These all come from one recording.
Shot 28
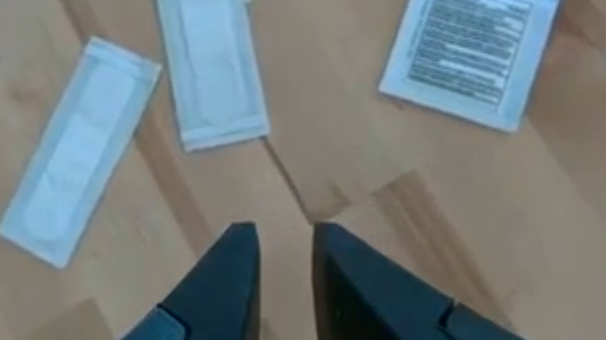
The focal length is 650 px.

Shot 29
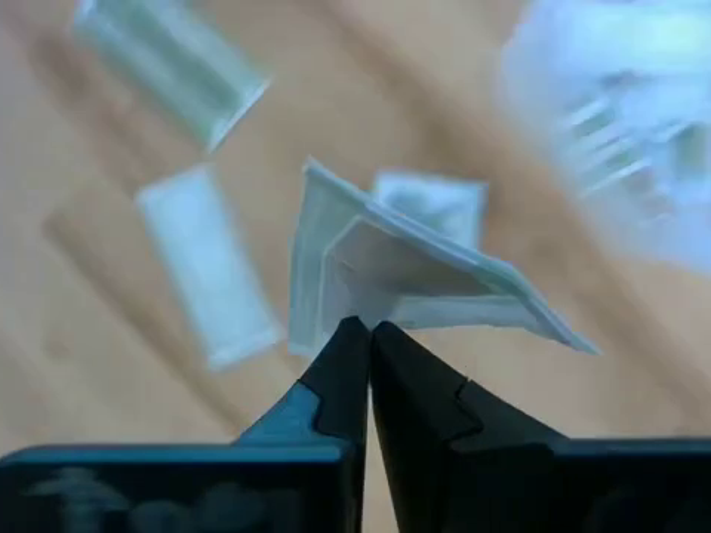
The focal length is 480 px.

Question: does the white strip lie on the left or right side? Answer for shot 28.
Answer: left

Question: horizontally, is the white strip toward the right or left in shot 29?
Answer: left

